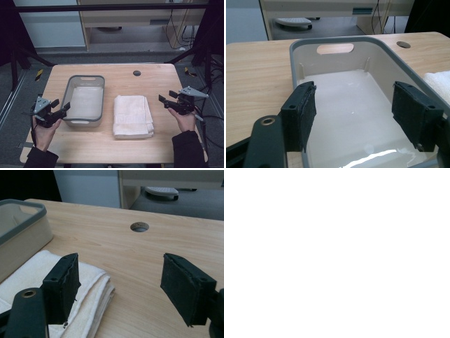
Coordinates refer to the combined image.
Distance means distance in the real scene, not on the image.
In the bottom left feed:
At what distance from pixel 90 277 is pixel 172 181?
4.237ft

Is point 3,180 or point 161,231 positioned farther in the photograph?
point 3,180

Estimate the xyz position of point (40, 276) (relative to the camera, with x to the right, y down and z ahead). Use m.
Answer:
(-0.113, 0.036, 0.237)

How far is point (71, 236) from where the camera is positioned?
407 mm

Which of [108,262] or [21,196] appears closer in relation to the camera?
[108,262]

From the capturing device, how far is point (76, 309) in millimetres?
203

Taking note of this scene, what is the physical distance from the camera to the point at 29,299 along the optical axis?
0.06 meters

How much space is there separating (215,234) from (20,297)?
1.327 ft

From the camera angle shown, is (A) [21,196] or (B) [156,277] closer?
(B) [156,277]

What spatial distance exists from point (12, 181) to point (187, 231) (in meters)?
1.34

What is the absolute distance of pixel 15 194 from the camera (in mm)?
1202

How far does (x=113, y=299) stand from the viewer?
0.26 meters

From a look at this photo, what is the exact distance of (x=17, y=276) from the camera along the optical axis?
0.777 feet

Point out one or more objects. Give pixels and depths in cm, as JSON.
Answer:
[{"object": "towel", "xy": [29, 275], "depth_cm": 23.7}]

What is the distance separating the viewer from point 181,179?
1197 mm

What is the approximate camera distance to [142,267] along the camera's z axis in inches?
11.88

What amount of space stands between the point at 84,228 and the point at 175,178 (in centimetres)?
110.5

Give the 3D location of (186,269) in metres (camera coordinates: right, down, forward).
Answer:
(0.038, 0.008, 0.079)
